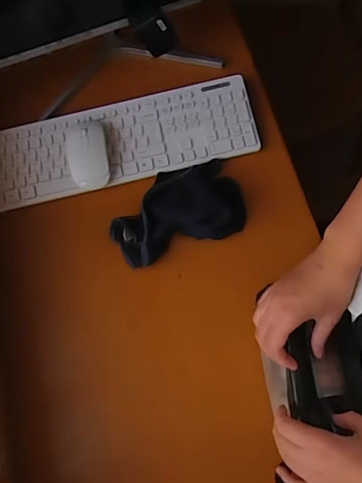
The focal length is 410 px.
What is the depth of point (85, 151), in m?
0.617
